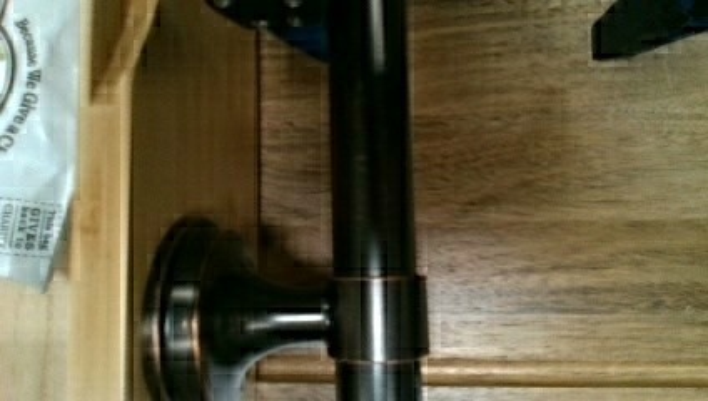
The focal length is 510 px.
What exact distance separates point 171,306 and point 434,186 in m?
0.11

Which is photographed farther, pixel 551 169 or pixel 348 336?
pixel 551 169

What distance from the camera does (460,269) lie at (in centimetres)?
19.5

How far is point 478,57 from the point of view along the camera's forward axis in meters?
0.20

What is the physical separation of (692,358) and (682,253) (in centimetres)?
3.8

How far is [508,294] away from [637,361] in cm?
5.1

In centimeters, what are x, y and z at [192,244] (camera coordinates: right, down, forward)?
(-4.3, 1.3, 13.3)

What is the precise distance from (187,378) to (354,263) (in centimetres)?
4.8

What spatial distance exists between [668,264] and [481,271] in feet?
0.22

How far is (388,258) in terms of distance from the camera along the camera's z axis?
0.12m

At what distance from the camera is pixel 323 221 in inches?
7.90

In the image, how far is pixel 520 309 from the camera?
19.2 cm

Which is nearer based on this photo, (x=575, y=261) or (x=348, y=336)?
(x=348, y=336)

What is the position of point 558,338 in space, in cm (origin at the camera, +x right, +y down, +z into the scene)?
(7.2, 5.3, 19.0)

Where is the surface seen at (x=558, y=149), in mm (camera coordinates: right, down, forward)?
(75, -17, 198)

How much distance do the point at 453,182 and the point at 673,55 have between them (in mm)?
98

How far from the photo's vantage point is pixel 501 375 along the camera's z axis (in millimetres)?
190

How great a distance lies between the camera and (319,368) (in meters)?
0.20

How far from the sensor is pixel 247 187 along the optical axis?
189 mm

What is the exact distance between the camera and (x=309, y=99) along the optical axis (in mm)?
207

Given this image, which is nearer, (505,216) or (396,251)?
(396,251)
